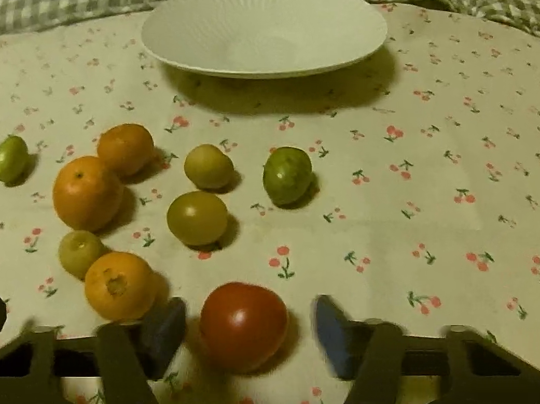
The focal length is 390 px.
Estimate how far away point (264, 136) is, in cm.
25.9
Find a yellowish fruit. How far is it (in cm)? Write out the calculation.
Pixel: (208, 166)
Edge pixels: (190, 150), (227, 187)
Apparent size = √((227 − 190)² + (187 − 150)²) = 52 px
Physical size ≈ 3.1 cm
Distance = focal length × physical size ÷ apparent size = 390 × 3.1 ÷ 52 = 23.2 cm
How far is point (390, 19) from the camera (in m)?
0.37
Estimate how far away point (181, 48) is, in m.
0.31
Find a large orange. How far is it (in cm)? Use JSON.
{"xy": [88, 193], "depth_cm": 19.3}
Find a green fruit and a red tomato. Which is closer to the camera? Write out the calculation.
Green fruit: pixel (288, 175), depth ≈ 20.9 cm
Red tomato: pixel (244, 326), depth ≈ 14.7 cm
Compare the depths: 14.7 < 20.9
Closer to the camera: red tomato
